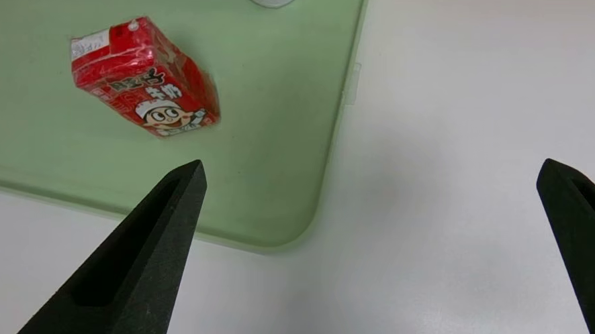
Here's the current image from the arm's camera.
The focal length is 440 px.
From the image, estimate how long the red carton at (133, 70) really is. Answer in cm. Round it. Spell it out.
nine centimetres
Width of the red carton at (133, 70) greater than 2 centimetres?
yep
